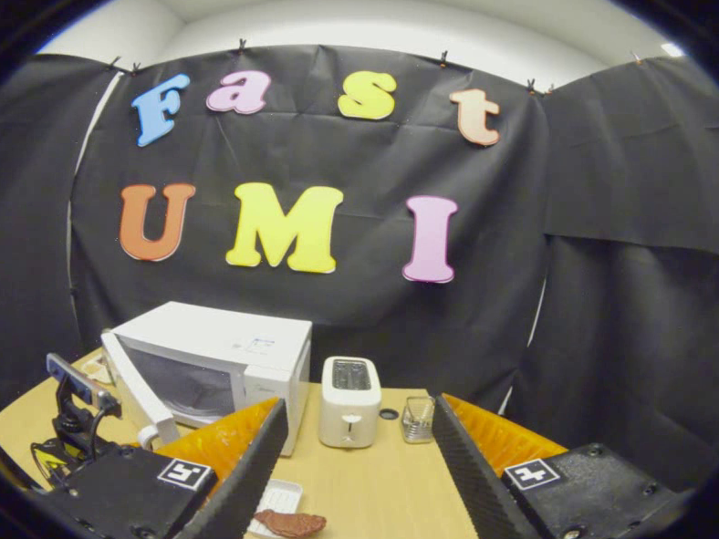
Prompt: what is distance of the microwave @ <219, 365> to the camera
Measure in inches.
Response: Around 17.9 in

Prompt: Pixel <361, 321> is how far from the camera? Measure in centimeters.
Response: Around 92.8 cm

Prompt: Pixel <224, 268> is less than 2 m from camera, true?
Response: Yes

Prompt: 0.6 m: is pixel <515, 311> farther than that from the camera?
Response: Yes

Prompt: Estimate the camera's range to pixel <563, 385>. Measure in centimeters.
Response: Around 70.3 cm

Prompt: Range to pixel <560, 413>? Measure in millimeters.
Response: Around 666 mm

